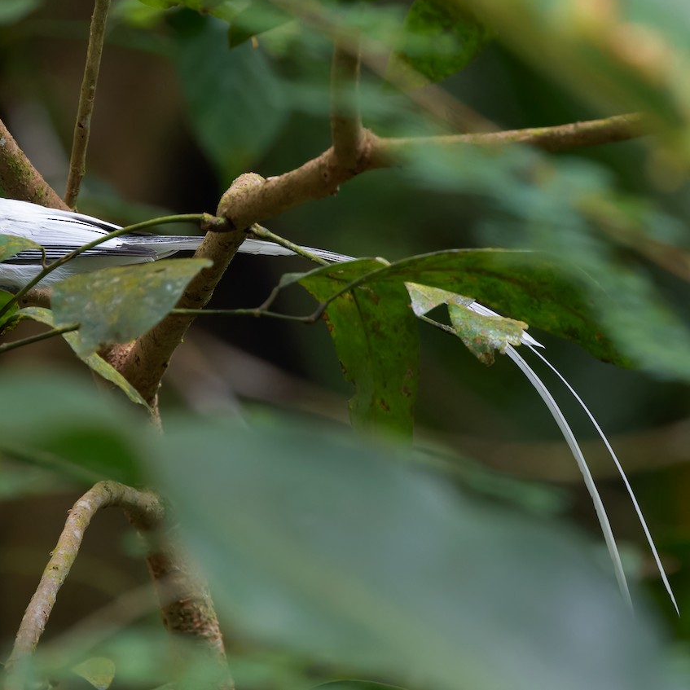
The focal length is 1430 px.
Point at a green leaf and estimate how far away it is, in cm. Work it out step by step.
Position in the image: (515, 290)
Edge pixels: (327, 266), (630, 363)
Size in pixels = √((630 - 327)² + (363 - 266)²) = 318 px
Actual size ≈ 14.1 cm
Distance = focal length × actual size / size in pixels = 1430 × 14.1 / 318 = 63.4 cm
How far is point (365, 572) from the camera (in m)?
0.417
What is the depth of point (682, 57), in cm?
40.8
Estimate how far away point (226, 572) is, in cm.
40.6
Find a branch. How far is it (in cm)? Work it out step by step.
Position in the image: (395, 154)
Edge pixels: (219, 213), (638, 116)
Size in pixels = √((638 - 219)² + (213 - 116)²) = 430 px
Actual size ≈ 18.6 cm
Distance = focal length × actual size / size in pixels = 1430 × 18.6 / 430 = 61.9 cm
